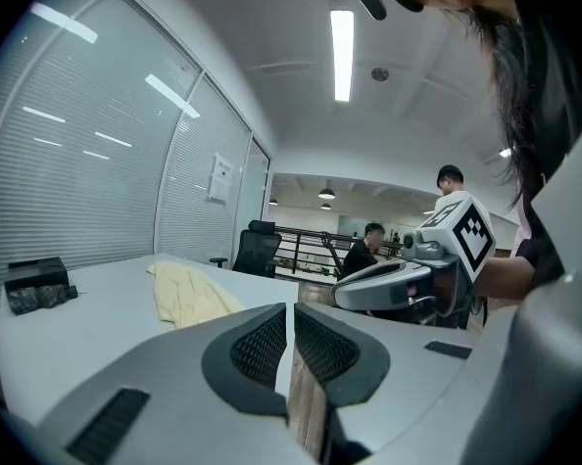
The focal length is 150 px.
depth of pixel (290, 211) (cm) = 433
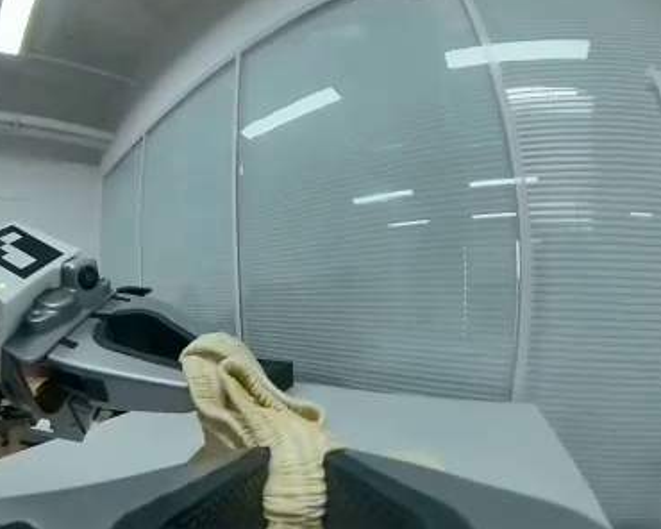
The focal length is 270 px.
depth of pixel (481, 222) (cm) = 73
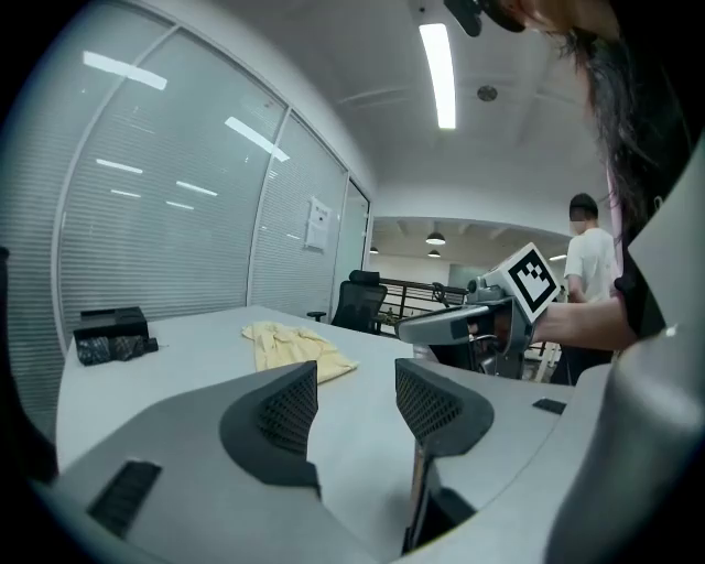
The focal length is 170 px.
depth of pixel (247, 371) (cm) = 37
